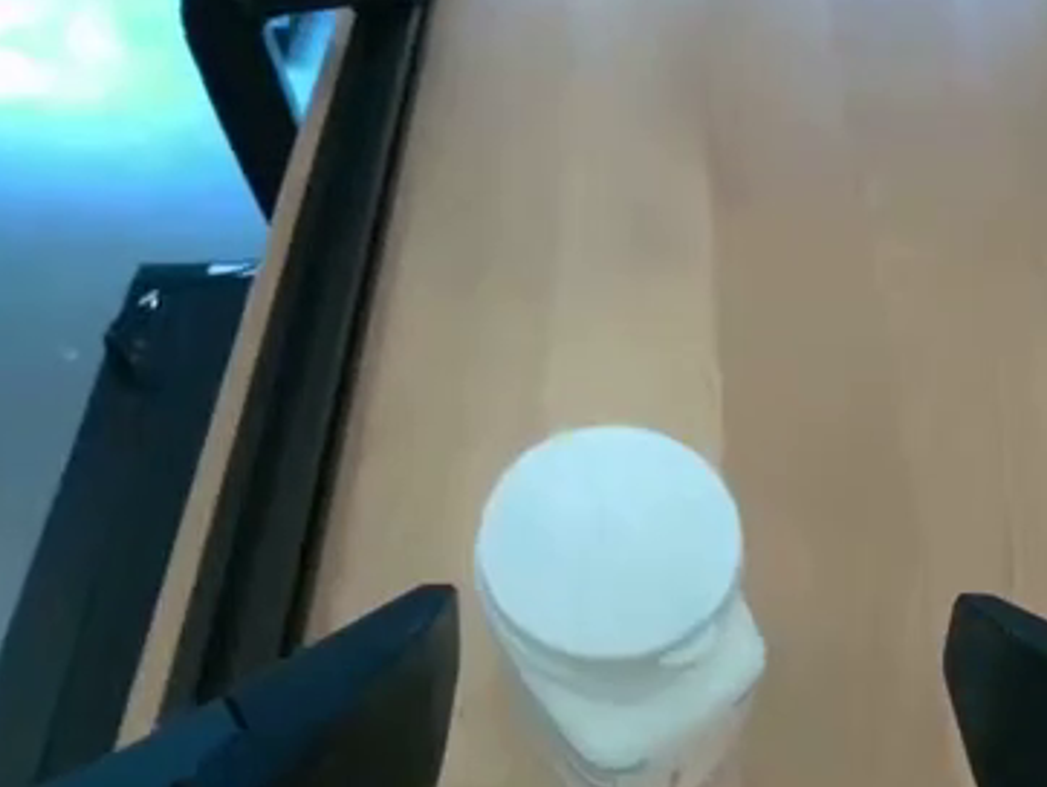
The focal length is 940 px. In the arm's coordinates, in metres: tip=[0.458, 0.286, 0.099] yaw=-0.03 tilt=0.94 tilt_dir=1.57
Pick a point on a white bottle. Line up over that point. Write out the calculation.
White bottle: pixel (614, 614)
Going straight down, the gripper lands at: (695, 773)
Error right in the picture ≈ -0.011 m
Error up in the picture ≈ 0.011 m
Picture right, in the arm's axes = (cos(yaw), sin(yaw)) = (cos(-0.03), sin(-0.03)) = (1.000, -0.030)
Picture up, in the arm's axes = (-sin(yaw), cos(yaw)) = (0.030, 1.000)
Move = error right × picture right + error up × picture up = -0.011 × (1.000, -0.030) + 0.011 × (0.030, 1.000) = (-0.011, 0.011) m
New position = tip + move = (0.458, 0.286) + (-0.011, 0.011) = (0.447, 0.297) m
Distance to move = √((-0.011)² + 0.011²) = 0.016 m
Lined up to begin with (within 0.02 m)? 0.016 < 0.02, so yes
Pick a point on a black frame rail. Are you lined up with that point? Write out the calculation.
Black frame rail: pixel (313, 377)
Going straight down, the gripper lands at: (695, 773)
Error right in the picture ≈ -0.091 m
Error up in the picture ≈ 0.108 m
Picture right, in the arm's axes = (cos(yaw), sin(yaw)) = (cos(-0.03), sin(-0.03)) = (1.000, -0.030)
Picture up, in the arm's axes = (-sin(yaw), cos(yaw)) = (0.030, 1.000)
Move = error right × picture right + error up × picture up = -0.091 × (1.000, -0.030) + 0.108 × (0.030, 1.000) = (-0.088, 0.111) m
New position = tip + move = (0.458, 0.286) + (-0.088, 0.111) = (0.370, 0.397) m
Distance to move = √((-0.088)² + 0.111²) = 0.142 m
Lined up (within 0.02 m)? 0.142 ≥ 0.02, so no
